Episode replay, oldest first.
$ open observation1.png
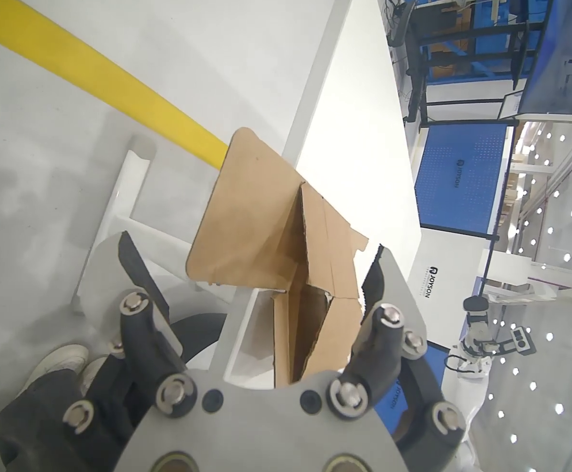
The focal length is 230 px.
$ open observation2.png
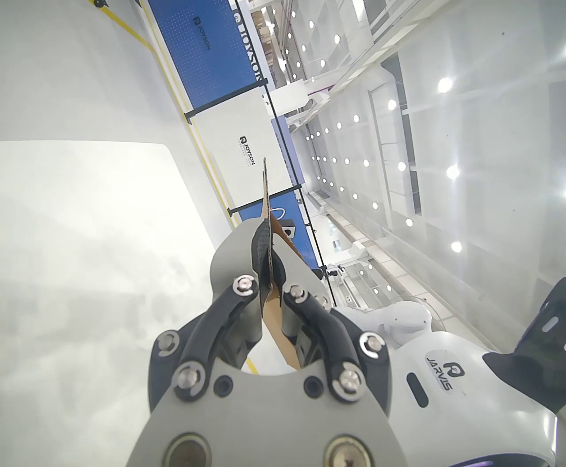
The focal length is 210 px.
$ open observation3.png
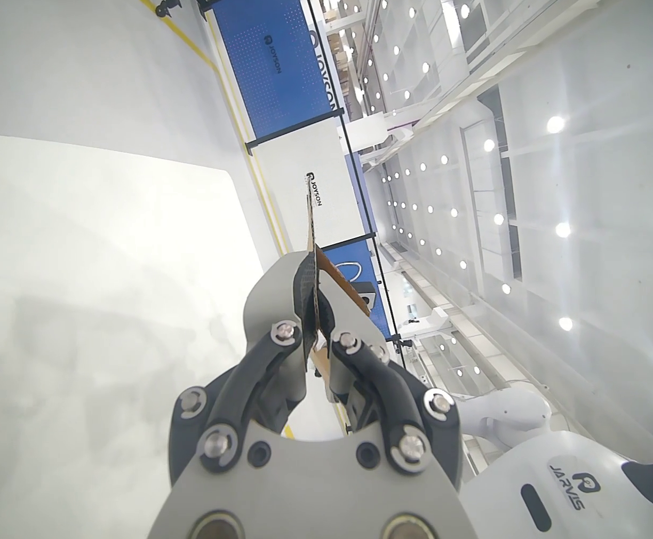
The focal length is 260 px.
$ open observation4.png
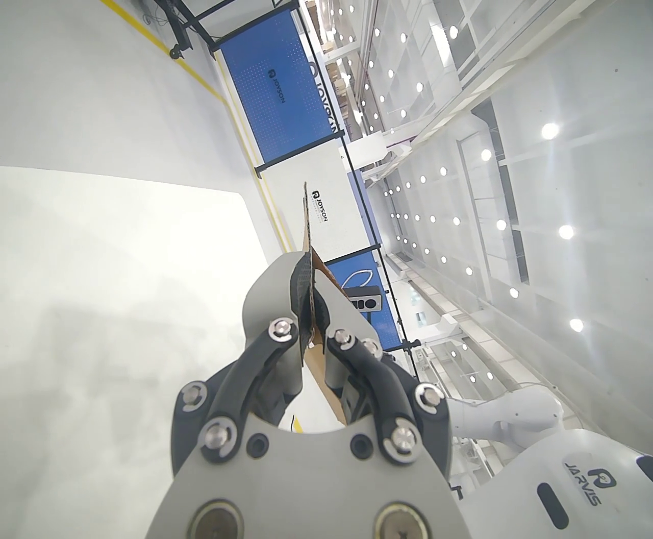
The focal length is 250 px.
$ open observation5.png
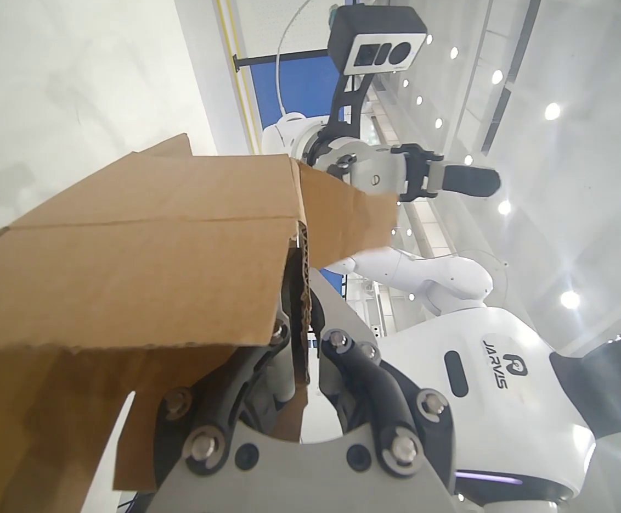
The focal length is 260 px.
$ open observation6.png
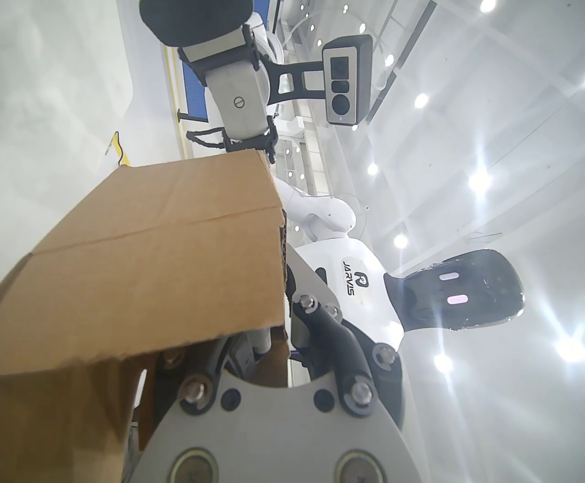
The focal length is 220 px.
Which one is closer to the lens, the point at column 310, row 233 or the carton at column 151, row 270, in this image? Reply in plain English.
Looking at the point at column 310, row 233 and the carton at column 151, row 270, the camera sits closer to the carton at column 151, row 270.

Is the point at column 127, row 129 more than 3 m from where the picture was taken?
no

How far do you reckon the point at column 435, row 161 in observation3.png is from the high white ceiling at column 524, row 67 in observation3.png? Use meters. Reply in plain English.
Straight-line distance, the point at column 435, row 161 in observation3.png to the high white ceiling at column 524, row 67 in observation3.png: 2.68 m.

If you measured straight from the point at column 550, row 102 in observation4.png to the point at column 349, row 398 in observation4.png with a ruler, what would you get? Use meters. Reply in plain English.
The vector from the point at column 550, row 102 in observation4.png to the point at column 349, row 398 in observation4.png has a length of 4.93 m.

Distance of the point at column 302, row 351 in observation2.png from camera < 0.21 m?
yes

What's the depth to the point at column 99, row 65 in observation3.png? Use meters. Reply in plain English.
The point at column 99, row 65 in observation3.png sits 1.06 m from the camera.

